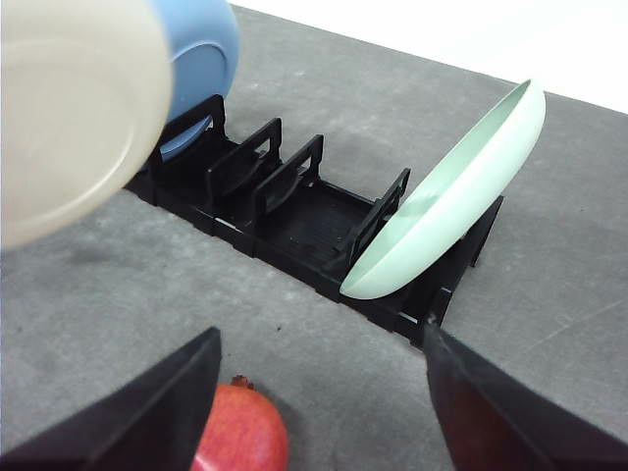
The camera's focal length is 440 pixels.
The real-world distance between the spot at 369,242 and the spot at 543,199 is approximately 22.4 cm.
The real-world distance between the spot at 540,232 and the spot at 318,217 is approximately 22.2 cm.
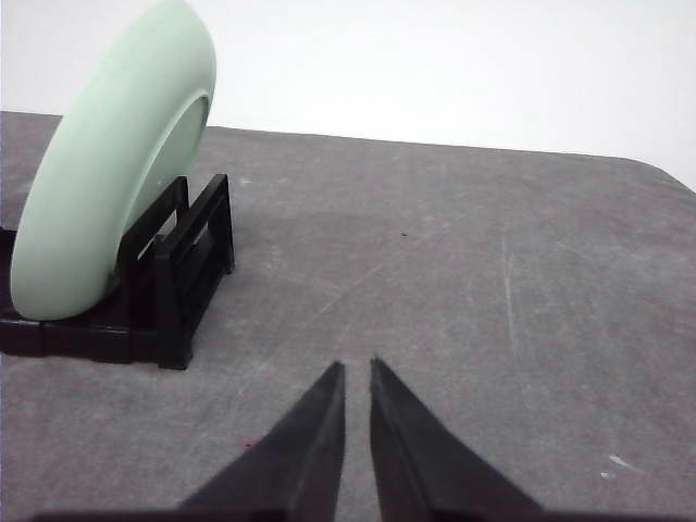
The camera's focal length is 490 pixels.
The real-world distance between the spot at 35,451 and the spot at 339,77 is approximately 56.8 cm.
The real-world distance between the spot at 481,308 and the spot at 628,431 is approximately 12.4 cm.
